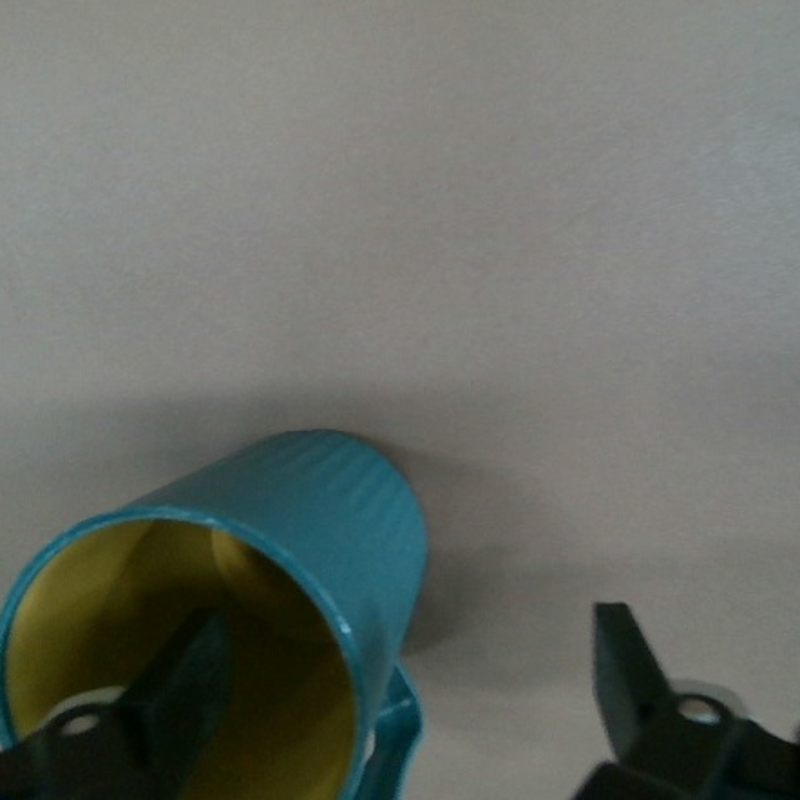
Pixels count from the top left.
the cup sideways distance from gripper:
Left 2.3cm
vertical error from the gripper's centerline to the cup, wrist view:
Up 2.8cm
the cup depth value:
14.3cm
